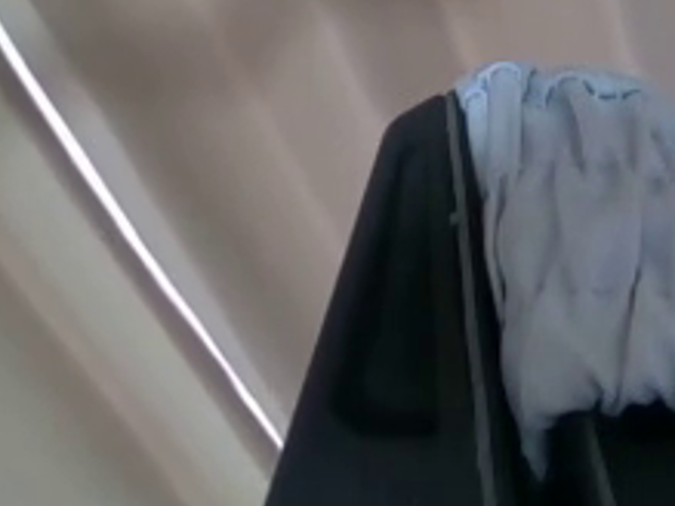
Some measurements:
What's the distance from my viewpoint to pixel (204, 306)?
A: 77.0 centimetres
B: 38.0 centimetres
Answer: A
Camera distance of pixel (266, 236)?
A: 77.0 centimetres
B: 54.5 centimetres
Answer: A
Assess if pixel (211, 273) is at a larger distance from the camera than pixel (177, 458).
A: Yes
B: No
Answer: B
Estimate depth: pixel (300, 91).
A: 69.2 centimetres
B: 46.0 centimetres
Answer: A
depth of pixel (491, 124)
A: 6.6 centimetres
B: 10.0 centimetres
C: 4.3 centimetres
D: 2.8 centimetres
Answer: B
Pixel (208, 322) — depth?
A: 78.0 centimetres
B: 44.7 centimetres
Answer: A
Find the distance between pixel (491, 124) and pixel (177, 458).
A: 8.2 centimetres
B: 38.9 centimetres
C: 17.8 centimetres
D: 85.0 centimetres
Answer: D
